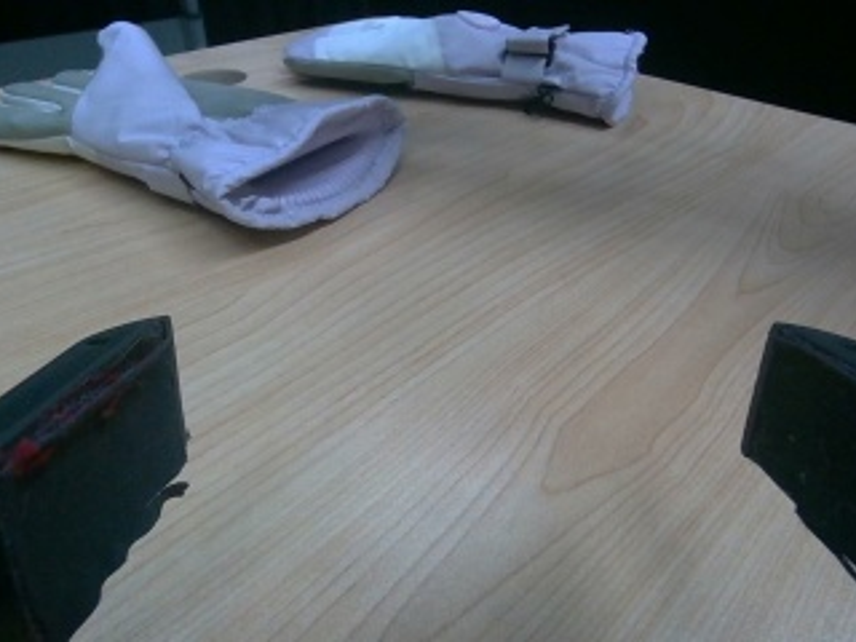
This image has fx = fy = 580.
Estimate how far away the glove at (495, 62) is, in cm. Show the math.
Actual span ≈ 22.8 cm
Endpoints: (300, 38), (634, 80)
Apparent span = √((634 - 300)² + (80 - 38)²) = 337 px
Distance = focal length × actual span / apparent span = 580 × 22.8 / 337 = 39.2 cm
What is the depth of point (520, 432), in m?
0.166
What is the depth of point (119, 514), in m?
0.070
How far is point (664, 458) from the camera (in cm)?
15.9
